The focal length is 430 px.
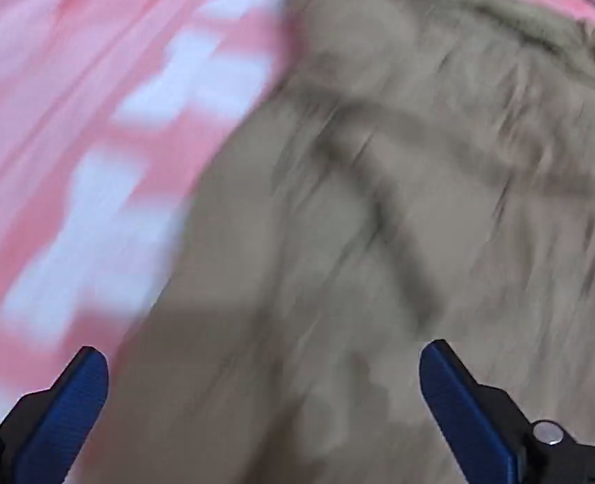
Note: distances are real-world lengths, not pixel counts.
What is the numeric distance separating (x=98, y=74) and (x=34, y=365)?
0.725 feet

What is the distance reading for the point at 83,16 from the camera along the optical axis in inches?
12.40

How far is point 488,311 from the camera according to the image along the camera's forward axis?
179 mm

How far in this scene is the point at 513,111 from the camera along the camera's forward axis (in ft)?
0.882

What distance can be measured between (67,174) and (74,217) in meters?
0.034

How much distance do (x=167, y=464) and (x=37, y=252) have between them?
0.134 meters

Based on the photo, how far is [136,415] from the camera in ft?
0.475

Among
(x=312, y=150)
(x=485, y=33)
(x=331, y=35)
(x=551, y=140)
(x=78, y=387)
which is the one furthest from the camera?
(x=485, y=33)

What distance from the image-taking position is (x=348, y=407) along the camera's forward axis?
15.1 cm

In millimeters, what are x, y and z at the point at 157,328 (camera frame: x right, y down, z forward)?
(-56, 35, 165)

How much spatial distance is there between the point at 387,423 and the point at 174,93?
9.56 inches

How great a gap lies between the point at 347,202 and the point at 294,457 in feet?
0.398

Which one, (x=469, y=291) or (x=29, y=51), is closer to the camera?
(x=469, y=291)

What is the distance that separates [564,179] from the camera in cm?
23.2

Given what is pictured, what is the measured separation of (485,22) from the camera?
1.056ft

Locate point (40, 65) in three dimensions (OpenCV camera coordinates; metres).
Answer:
(-0.210, -0.146, 0.286)

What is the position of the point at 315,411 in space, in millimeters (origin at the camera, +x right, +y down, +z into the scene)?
(7, 62, 149)

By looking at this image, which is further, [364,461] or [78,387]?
[364,461]

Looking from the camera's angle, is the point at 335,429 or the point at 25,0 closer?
the point at 335,429

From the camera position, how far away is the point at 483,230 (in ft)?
0.682

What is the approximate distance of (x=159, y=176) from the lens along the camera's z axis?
0.772 feet

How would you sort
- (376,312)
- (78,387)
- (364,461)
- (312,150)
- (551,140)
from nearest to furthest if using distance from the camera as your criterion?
(78,387)
(364,461)
(376,312)
(312,150)
(551,140)

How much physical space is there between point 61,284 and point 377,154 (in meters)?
0.181
